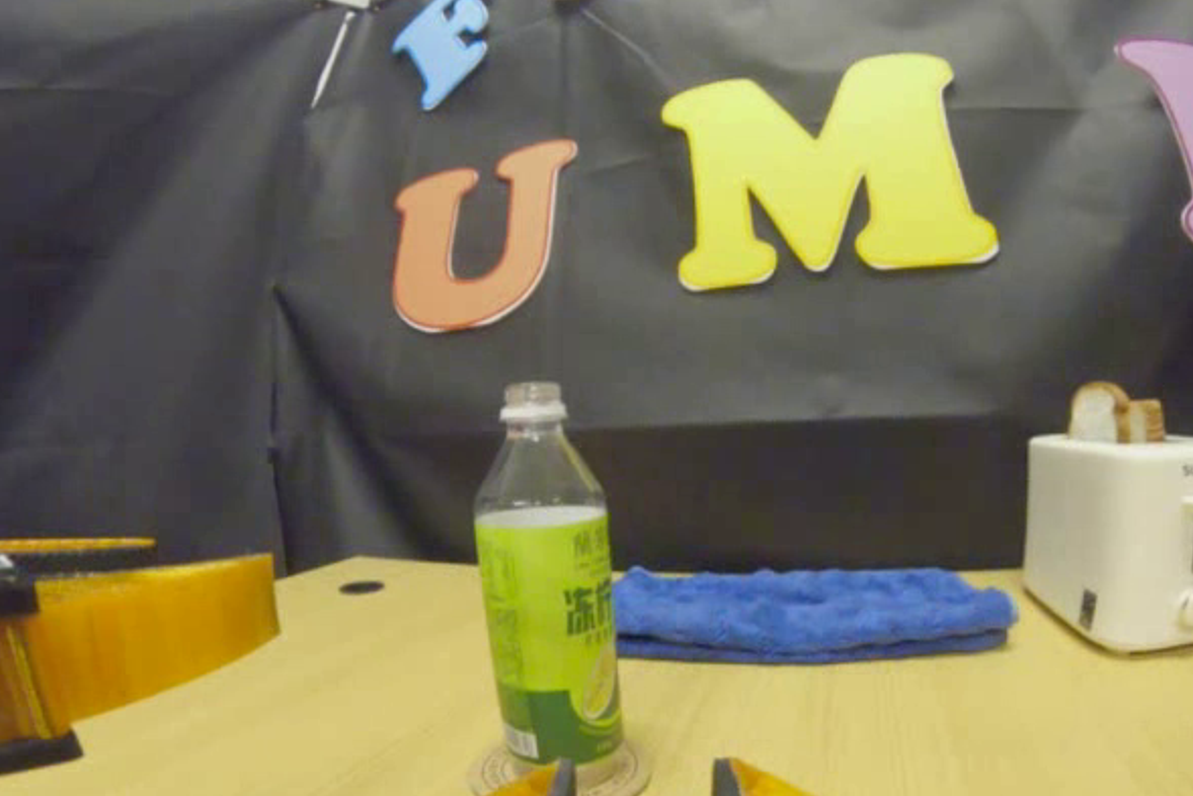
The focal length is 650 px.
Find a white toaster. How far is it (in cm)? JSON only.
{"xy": [1135, 527], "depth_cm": 32.4}
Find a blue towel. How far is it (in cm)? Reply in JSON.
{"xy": [774, 612], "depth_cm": 48.5}
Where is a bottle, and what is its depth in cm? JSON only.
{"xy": [539, 507], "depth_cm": 26.5}
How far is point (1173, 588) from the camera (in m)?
0.31
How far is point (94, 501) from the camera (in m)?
0.71
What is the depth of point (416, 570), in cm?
81.2
